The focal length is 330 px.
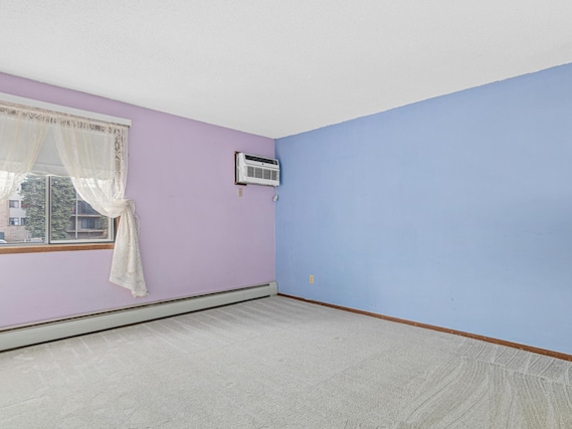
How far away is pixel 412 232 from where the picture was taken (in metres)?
3.81

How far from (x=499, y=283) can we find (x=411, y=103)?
214 cm

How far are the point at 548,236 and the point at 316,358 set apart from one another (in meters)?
2.30

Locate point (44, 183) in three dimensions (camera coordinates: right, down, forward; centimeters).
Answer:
(-243, -31, 336)

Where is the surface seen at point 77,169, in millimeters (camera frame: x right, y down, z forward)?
(-2120, -461, 3387)

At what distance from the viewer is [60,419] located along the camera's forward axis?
198cm

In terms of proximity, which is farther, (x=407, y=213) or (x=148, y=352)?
(x=407, y=213)

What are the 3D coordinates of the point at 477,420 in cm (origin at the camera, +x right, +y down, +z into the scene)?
(113, 122, 195)

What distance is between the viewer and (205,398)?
2214 mm

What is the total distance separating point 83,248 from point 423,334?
3687 millimetres

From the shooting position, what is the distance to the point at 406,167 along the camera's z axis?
3.86 m

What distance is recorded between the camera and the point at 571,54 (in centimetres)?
271

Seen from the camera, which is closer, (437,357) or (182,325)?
(437,357)

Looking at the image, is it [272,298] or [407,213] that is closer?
[407,213]

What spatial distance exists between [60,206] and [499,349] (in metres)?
4.52

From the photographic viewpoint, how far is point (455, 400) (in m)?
2.17

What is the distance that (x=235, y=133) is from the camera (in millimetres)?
4914

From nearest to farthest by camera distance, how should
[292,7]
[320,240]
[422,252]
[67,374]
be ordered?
[292,7]
[67,374]
[422,252]
[320,240]

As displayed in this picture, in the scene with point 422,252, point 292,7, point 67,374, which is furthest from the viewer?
point 422,252

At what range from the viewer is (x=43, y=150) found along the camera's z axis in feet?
10.6

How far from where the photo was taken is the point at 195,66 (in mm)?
2914

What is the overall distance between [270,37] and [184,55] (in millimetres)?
766

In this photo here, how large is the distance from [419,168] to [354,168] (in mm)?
876
